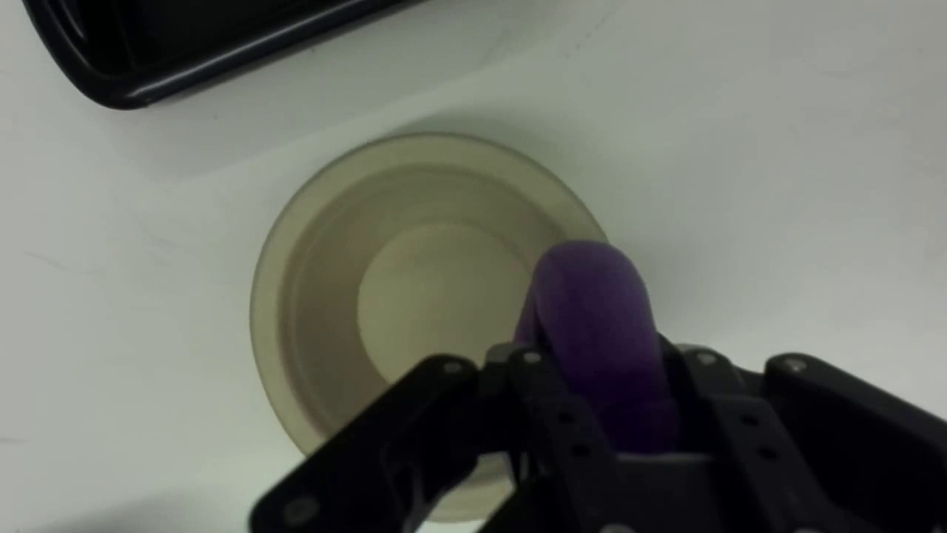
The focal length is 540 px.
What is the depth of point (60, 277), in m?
0.29
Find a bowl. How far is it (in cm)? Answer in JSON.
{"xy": [412, 234], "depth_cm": 24.8}
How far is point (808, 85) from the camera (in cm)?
22.4
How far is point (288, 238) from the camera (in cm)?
22.4
